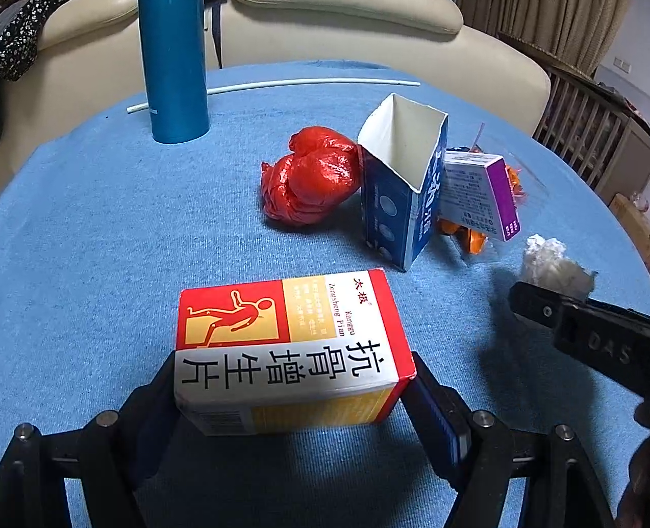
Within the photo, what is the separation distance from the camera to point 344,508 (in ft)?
0.340

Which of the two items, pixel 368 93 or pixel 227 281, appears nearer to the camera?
pixel 227 281

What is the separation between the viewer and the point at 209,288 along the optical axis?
11.3cm

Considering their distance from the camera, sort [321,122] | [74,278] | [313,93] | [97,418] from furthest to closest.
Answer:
[313,93], [321,122], [74,278], [97,418]

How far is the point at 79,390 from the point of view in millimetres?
113

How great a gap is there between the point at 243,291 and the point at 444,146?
0.127m

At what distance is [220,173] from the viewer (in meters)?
0.250

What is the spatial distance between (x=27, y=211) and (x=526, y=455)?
1.199ft

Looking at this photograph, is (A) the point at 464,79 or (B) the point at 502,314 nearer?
(B) the point at 502,314

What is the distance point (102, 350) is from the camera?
13.1 cm

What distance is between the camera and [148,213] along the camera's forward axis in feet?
0.675

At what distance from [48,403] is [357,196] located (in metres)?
0.256

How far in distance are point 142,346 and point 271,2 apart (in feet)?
2.189

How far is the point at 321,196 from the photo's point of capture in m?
0.167

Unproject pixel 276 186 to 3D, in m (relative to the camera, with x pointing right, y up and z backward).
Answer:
(-0.028, 0.045, -0.179)

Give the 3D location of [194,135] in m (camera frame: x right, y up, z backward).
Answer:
(-0.133, 0.136, -0.288)

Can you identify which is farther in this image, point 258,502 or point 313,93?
point 313,93

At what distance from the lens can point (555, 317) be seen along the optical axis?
5.12 inches

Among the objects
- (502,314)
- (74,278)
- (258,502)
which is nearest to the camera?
(258,502)

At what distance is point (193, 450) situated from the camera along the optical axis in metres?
0.110

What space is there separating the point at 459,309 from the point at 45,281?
0.908 feet

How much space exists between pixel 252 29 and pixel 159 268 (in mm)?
620

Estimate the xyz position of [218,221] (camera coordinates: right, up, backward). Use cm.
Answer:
(-7.4, 3.0, -20.9)
